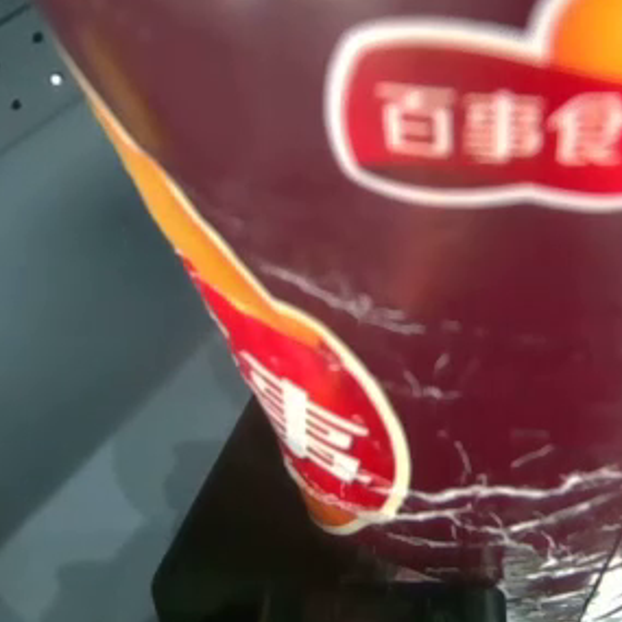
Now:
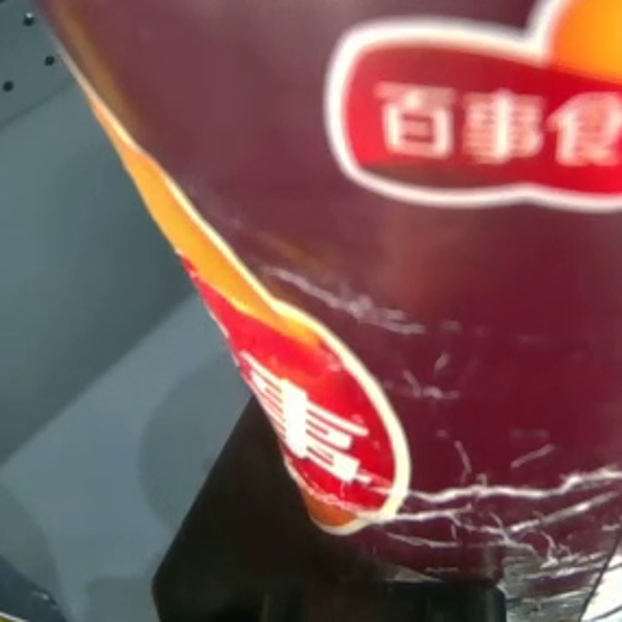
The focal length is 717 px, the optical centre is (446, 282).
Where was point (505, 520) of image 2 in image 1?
on the gripper
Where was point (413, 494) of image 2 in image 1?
on the gripper
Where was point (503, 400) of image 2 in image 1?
on the gripper
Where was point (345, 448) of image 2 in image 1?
on the gripper
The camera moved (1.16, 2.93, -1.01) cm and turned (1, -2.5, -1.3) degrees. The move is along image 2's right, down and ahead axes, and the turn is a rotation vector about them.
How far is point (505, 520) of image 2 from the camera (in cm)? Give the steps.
In image 1: it moves with the camera, so can't triangulate
Estimated depth ≈ 6.2 cm
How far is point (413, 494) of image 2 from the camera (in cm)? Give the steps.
In image 1: it moves with the camera, so can't triangulate
Estimated depth ≈ 6.0 cm
